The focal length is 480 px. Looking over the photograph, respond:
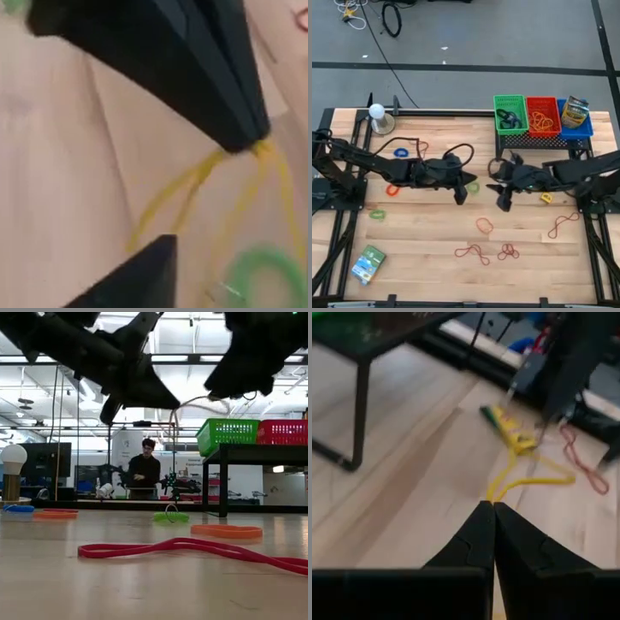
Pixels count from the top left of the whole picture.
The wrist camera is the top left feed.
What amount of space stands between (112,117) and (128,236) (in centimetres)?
10.5

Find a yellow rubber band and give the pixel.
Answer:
[233, 223]

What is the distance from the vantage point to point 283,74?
0.377 metres

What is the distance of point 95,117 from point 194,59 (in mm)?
246

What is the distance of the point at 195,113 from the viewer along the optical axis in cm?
14.9

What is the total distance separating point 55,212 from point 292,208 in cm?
15.9

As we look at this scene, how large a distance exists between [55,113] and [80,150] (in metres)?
0.044

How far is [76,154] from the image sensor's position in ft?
1.173

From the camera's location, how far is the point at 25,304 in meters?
0.294

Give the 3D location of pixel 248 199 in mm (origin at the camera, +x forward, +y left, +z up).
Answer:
(314, -64, -31)

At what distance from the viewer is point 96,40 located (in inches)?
6.28

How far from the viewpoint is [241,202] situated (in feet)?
1.028

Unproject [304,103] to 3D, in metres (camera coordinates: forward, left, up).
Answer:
(0.355, -0.116, 0.038)

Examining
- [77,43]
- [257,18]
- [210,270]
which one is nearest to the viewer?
[77,43]

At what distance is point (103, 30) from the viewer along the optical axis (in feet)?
0.510

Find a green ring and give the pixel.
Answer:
(264, 283)

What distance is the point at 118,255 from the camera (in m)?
0.304

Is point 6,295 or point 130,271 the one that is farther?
point 6,295
